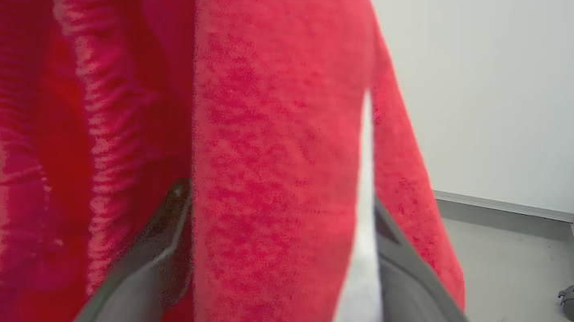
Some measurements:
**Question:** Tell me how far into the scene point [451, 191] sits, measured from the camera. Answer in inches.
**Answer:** It's roughly 32.4 inches from the lens.

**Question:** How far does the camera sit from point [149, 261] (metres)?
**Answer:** I'd say 0.080 metres.

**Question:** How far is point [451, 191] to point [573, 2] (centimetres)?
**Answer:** About 38.2 centimetres, straight-line.

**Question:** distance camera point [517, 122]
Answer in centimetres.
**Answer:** Close to 71.5 centimetres.

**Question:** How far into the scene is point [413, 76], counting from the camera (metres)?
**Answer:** That's 0.745 metres.

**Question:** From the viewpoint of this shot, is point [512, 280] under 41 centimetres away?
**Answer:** no

